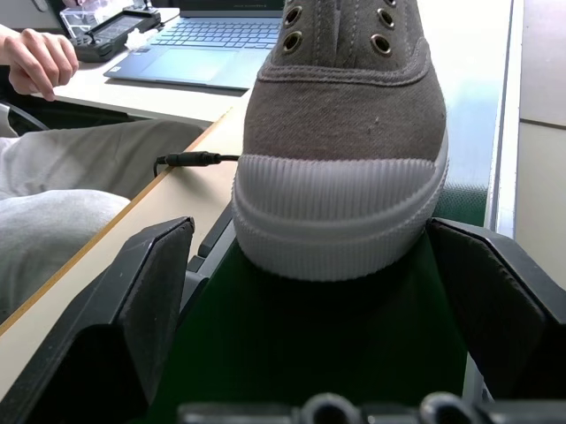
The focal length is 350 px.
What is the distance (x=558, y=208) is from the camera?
0.631ft

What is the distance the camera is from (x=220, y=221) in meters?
0.146

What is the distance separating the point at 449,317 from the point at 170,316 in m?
0.076

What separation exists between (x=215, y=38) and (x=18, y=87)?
0.297 meters

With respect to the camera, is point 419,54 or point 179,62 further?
point 179,62

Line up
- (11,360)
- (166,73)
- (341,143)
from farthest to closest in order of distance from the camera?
1. (166,73)
2. (11,360)
3. (341,143)

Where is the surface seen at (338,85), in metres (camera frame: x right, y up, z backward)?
(0.015, 0.033, -0.088)

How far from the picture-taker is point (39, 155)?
0.549 m

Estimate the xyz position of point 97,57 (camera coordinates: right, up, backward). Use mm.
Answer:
(-334, 284, -622)

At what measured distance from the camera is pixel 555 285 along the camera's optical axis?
0.063 m

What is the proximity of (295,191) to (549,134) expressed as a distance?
0.236 m

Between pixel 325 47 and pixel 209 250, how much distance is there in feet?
0.262

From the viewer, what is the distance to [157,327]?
7.2 cm

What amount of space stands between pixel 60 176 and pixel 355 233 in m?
0.569

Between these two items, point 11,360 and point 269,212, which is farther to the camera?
point 11,360

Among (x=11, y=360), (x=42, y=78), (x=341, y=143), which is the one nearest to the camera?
(x=341, y=143)

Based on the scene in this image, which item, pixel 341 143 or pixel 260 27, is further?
pixel 260 27

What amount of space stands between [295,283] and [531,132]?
225 millimetres

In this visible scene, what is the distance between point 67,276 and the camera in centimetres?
20.3

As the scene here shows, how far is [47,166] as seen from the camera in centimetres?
53.7

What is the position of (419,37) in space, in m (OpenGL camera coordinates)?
(0.042, 0.054, -0.104)

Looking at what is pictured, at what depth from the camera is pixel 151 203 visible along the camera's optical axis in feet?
0.767

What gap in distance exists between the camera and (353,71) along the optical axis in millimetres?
89
